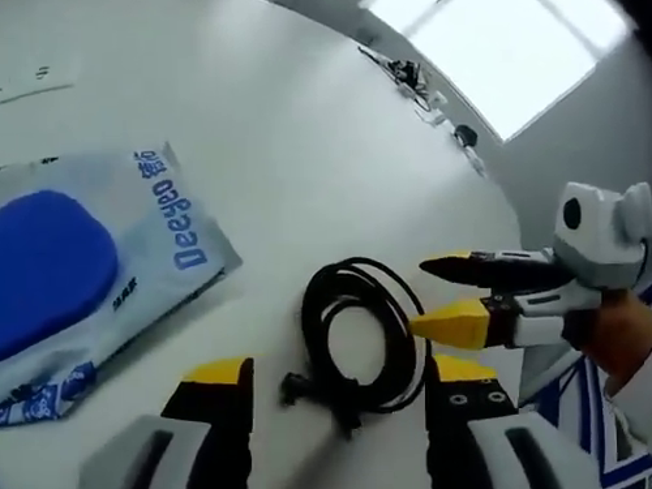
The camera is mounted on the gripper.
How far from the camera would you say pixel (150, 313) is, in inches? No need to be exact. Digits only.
4
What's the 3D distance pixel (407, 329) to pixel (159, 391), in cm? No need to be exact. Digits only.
18
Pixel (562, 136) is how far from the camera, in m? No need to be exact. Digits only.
1.22
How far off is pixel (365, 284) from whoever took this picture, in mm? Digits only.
210
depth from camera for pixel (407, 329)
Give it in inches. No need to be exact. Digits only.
8
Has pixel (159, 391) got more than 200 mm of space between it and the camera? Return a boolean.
false
